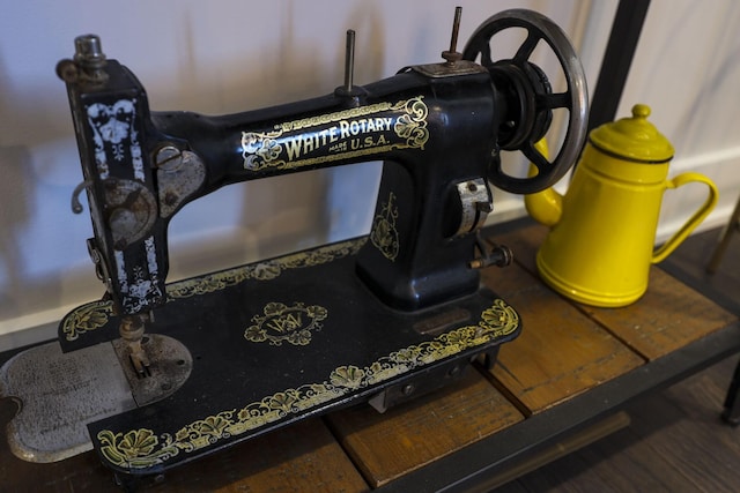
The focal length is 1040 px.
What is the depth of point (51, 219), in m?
0.979
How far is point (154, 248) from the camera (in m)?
0.816
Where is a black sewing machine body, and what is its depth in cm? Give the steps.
Pixel: (286, 143)
Opposite edges: (84, 171), (483, 171)
Span in the image = 483 - 84 = 399 px
Actual span ~ 32.9 cm
Depth = focal length * actual span / span in the image = 1040 * 32.9 / 399 = 85.8 cm
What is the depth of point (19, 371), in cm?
88.8
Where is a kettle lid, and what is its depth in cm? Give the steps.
Pixel: (633, 139)
Opposite edges: (592, 131), (672, 146)
Span in the image = sqrt((672 - 592)**2 + (146 - 131)**2) = 81 px
Actual span ~ 8.1 cm
Depth = focal length * actual span / span in the image = 1040 * 8.1 / 81 = 104.0 cm
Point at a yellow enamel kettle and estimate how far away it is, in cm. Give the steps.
Pixel: (611, 215)
Opposite edges: (571, 298), (648, 109)
Span in the image = sqrt((648 - 571)**2 + (298 - 109)**2) = 204 px
Actual span ~ 21.0 cm
Depth = focal length * actual span / span in the image = 1040 * 21.0 / 204 = 107.1 cm
